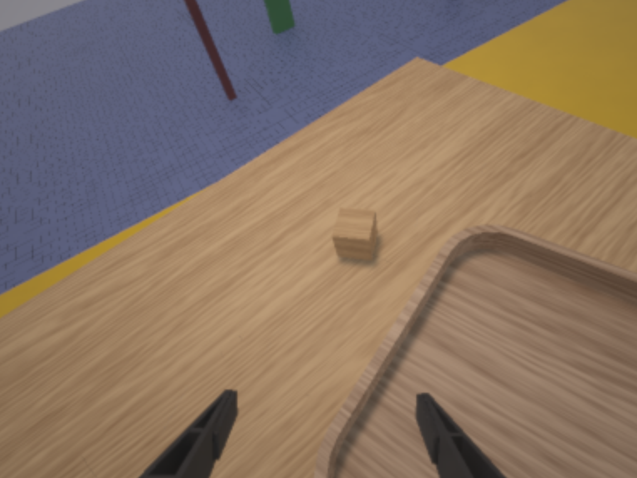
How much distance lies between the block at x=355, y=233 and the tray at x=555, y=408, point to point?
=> It's about 15.5cm.
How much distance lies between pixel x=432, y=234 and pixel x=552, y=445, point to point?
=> It's about 14.7cm.
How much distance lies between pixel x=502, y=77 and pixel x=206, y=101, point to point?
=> It's about 176.0cm.
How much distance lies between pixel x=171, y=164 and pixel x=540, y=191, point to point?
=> It's about 156.7cm.
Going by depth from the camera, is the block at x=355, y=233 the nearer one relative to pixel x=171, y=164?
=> Yep
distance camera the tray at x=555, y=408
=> The depth is 18.1cm.
